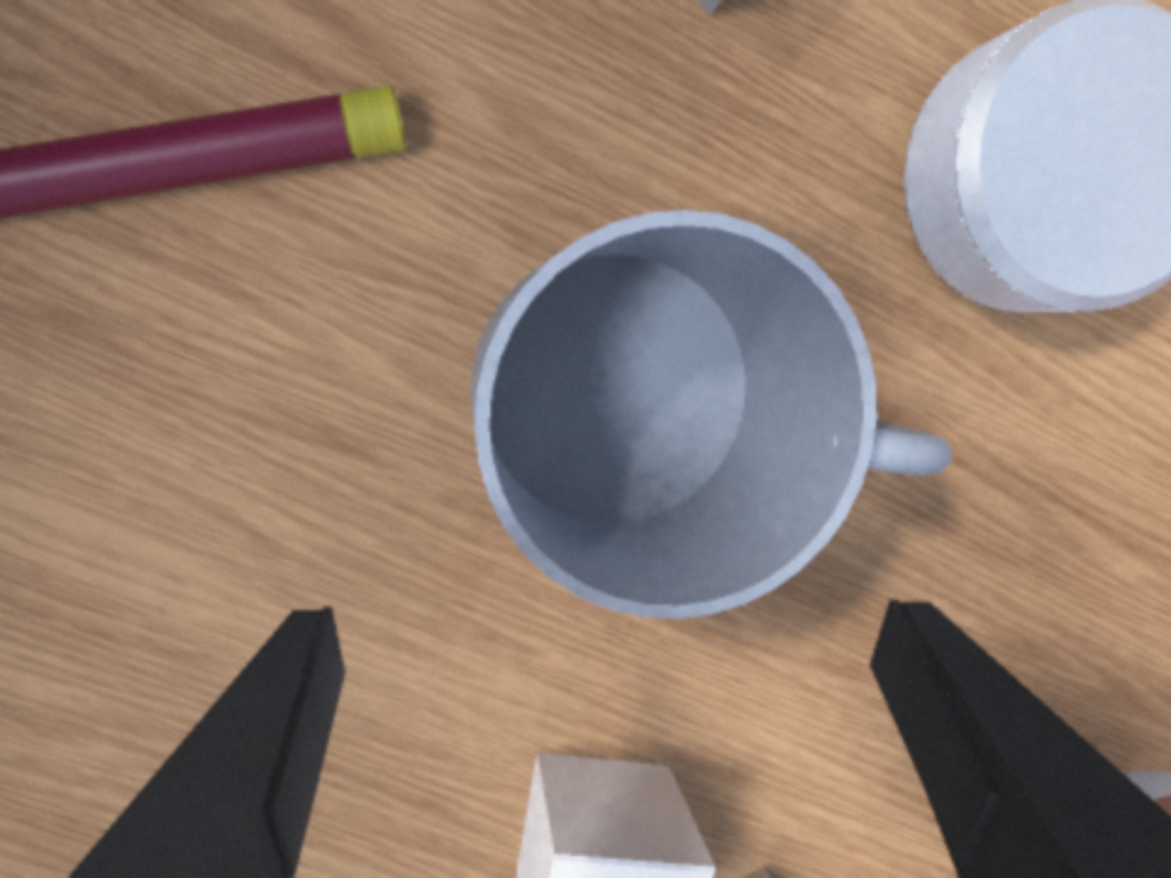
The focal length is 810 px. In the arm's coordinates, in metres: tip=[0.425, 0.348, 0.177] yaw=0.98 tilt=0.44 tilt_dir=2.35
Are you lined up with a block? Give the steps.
Block: pixel (608, 823)
Going straight down, the gripper lands at: (533, 472)
Error right in the image: about 0.018 m
Error up in the image: about -0.097 m
Image right, in the arm's axes = (cos(yaw), sin(yaw)) = (cos(0.98), sin(0.98)) = (0.557, 0.830)
Image up, in the arm's axes = (-sin(yaw), cos(yaw)) = (-0.830, 0.557)
Move = error right * image right + error up * image up = 0.018 * (0.557, 0.830) + (-0.097) * (-0.830, 0.557) = (0.091, -0.039) m
Target = tip + move = (0.425, 0.348) + (0.091, -0.039) = (0.516, 0.309) m
Distance to move = sqrt(0.091^2 + (-0.039)^2) = 0.099 m
Lined up (within 0.02 m)? 0.099 >= 0.02, so no
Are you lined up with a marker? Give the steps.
Marker: pixel (137, 159)
Going straight down, the gripper lands at: (533, 472)
Error right in the image: about -0.104 m
Error up in the image: about 0.089 m
Image right, in the arm's axes = (cos(yaw), sin(yaw)) = (cos(0.98), sin(0.98)) = (0.557, 0.830)
Image up, in the arm's axes = (-sin(yaw), cos(yaw)) = (-0.830, 0.557)
Move = error right * image right + error up * image up = -0.104 * (0.557, 0.830) + 0.089 * (-0.830, 0.557) = (-0.132, -0.037) m
Target = tip + move = (0.425, 0.348) + (-0.132, -0.037) = (0.293, 0.311) m
Distance to move = sqrt((-0.132)^2 + (-0.037)^2) = 0.137 m
Lined up (within 0.02 m)? 0.137 >= 0.02, so no
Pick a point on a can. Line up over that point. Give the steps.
Can: pixel (1072, 159)
Going straight down, the gripper lands at: (533, 472)
Error right in the image: about 0.146 m
Error up in the image: about 0.089 m
Image right, in the arm's axes = (cos(yaw), sin(yaw)) = (cos(0.98), sin(0.98)) = (0.557, 0.830)
Image up, in the arm's axes = (-sin(yaw), cos(yaw)) = (-0.830, 0.557)
Move = error right * image right + error up * image up = 0.146 * (0.557, 0.830) + 0.089 * (-0.830, 0.557) = (0.007, 0.171) m
Target = tip + move = (0.425, 0.348) + (0.007, 0.171) = (0.432, 0.519) m
Distance to move = sqrt(0.007^2 + 0.171^2) = 0.171 m
Lined up before the move (within 0.02 m)? 0.171 >= 0.02, so no
